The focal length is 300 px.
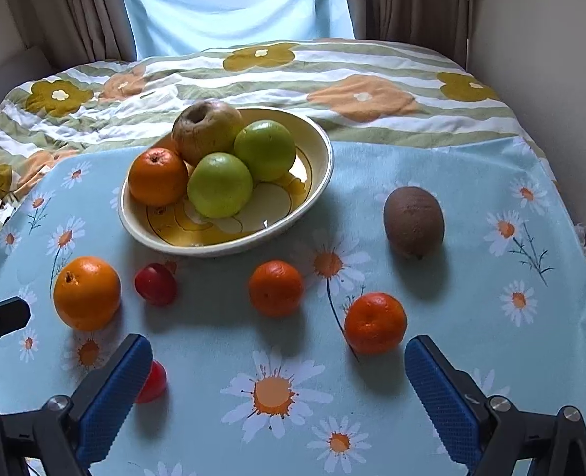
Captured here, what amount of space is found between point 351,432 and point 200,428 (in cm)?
9.5

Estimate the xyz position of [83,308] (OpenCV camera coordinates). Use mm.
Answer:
(-151, 49, 176)

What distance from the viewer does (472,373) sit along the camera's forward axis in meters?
0.16

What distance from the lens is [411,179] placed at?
0.28 m

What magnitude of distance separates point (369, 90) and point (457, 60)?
761mm

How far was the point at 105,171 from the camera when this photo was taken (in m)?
0.34

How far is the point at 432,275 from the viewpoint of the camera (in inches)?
8.36

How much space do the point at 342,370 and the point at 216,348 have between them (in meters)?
0.09

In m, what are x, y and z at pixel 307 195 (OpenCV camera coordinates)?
(0.013, -0.036, 0.258)

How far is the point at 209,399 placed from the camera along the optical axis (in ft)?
0.56

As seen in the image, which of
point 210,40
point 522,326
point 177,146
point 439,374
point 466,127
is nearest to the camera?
point 439,374

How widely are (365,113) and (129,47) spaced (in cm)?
138.1

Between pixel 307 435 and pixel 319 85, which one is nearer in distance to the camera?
pixel 307 435

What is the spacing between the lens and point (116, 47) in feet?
3.82

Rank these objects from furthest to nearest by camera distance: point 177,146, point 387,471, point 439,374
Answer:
point 177,146, point 387,471, point 439,374

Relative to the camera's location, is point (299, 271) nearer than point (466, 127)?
Yes

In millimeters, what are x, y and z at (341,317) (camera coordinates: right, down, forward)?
(33, 54, 200)

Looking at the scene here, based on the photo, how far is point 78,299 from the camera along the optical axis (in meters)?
0.17

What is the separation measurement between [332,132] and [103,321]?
57.8cm

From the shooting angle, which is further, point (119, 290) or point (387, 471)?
point (119, 290)

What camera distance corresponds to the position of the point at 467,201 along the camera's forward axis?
0.26 m

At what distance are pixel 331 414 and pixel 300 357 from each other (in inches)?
1.69

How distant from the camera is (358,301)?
0.18 m
